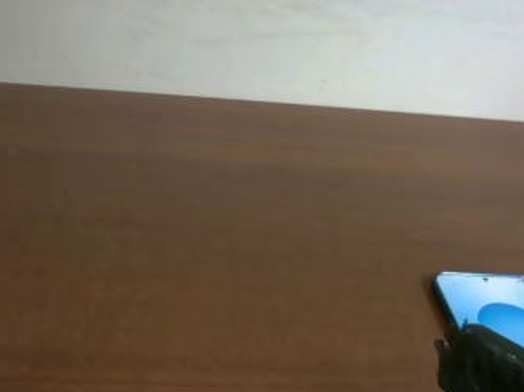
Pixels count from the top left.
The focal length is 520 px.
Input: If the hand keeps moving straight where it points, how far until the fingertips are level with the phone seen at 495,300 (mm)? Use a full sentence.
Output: The approach depth from the fingertips to the phone seen at 495,300 is about 203 mm.
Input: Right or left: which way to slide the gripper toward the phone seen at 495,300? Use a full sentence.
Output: Relative to the end effector, the phone seen at 495,300 falls on the right.
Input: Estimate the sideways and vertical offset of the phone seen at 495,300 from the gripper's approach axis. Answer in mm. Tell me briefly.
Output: Shift 191 mm right and 164 mm down.
